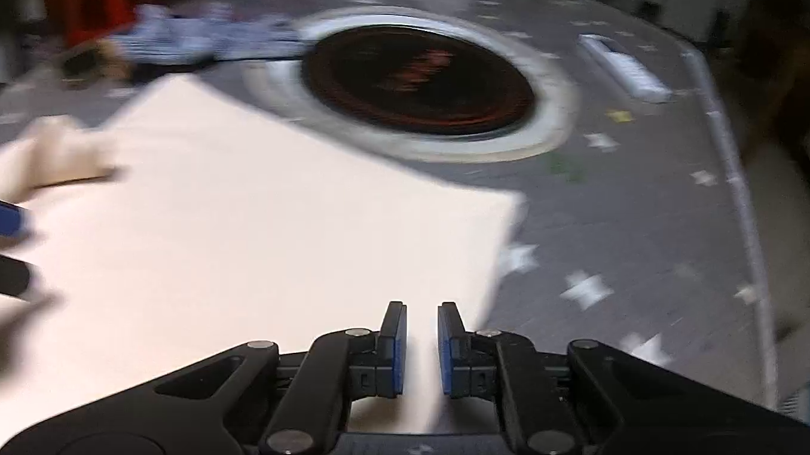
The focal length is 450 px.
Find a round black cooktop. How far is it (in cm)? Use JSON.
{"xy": [402, 78], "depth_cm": 39.6}
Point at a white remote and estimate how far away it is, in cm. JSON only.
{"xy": [641, 83], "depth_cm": 45.9}
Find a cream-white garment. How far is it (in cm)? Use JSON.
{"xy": [235, 226], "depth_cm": 22.2}
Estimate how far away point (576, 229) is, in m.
0.275
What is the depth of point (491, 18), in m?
0.567
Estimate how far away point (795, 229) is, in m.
1.578
